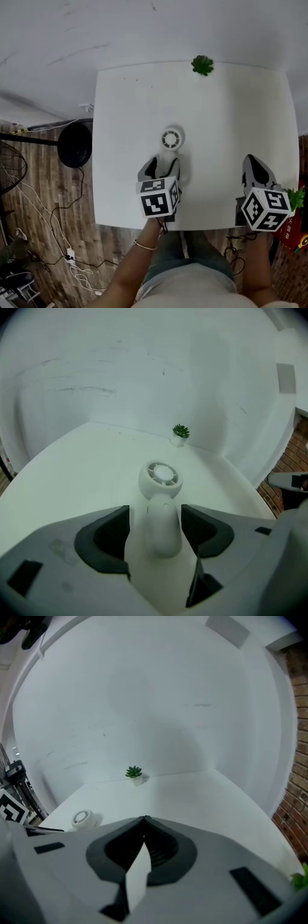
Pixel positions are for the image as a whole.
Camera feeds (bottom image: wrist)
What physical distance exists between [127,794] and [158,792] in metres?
0.124

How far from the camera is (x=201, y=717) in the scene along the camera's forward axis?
1.122ft

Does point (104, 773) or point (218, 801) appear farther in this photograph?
point (104, 773)

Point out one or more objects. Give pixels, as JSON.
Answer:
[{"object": "fan", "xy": [80, 819]}]

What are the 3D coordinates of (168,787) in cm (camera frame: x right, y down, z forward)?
(5.5, 6.9, 35.0)

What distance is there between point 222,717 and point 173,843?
499mm

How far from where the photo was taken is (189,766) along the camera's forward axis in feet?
1.390

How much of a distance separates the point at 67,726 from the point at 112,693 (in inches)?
13.10

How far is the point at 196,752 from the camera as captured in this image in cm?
39.8

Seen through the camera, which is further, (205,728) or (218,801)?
(205,728)

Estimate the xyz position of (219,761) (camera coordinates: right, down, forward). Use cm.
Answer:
(32.4, -4.4, 40.4)

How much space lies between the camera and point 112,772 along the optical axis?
45.6 cm

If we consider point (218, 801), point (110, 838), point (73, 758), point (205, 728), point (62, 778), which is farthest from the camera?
point (62, 778)

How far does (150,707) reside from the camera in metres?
0.340

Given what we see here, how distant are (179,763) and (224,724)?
0.923 ft

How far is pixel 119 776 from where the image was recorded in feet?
1.512

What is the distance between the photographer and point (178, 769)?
43.1 cm

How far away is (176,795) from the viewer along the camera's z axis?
0.986 feet
